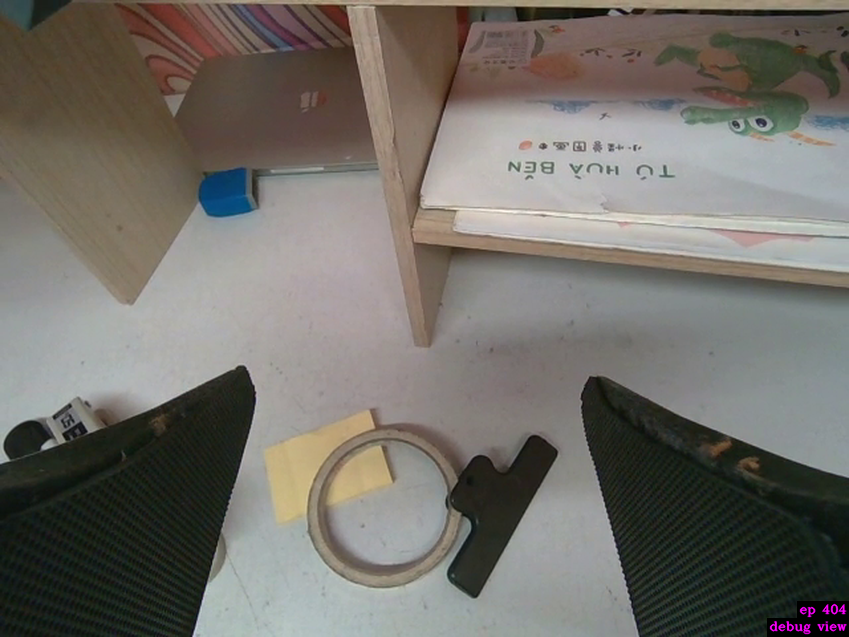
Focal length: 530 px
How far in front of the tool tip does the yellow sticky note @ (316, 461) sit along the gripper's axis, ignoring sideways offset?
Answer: 67 millimeters.
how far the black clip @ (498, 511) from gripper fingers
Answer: 189 millimeters.
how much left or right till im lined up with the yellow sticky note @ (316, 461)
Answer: Left: 69 millimeters.
